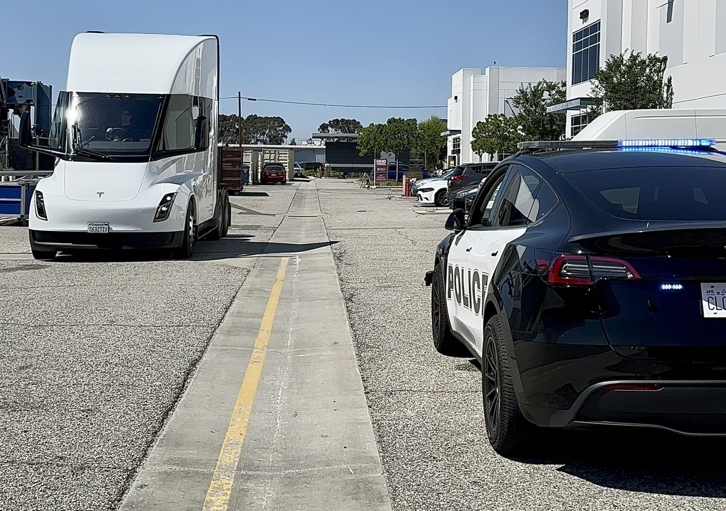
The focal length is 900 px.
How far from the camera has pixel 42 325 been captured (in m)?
8.60

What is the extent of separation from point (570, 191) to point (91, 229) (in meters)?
10.4

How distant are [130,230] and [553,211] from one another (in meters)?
10.3

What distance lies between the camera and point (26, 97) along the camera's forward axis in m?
24.4

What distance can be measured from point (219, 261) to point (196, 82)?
373 centimetres

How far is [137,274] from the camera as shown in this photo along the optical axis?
12.5 meters

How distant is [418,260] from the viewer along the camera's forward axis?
14789 mm

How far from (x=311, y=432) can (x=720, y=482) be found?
2.32 m

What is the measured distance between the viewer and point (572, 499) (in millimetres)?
4289

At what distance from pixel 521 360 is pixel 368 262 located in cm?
1028

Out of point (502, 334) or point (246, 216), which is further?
point (246, 216)

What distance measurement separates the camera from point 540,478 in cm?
459

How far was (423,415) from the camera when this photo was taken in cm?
575

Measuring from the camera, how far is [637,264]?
162 inches

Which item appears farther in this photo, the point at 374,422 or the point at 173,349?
the point at 173,349

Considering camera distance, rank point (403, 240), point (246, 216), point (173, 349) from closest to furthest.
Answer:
point (173, 349), point (403, 240), point (246, 216)

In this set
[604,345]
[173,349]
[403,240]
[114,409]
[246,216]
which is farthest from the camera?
[246,216]

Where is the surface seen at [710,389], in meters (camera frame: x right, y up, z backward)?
(1.56, -0.60, -4.04)

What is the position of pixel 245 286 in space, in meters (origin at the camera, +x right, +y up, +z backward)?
(-1.54, -0.41, -11.82)

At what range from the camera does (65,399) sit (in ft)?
19.8

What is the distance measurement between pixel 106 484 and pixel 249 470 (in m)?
0.73

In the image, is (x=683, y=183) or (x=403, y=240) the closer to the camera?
(x=683, y=183)

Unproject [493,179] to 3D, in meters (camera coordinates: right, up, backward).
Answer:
(0.95, 0.55, -6.49)
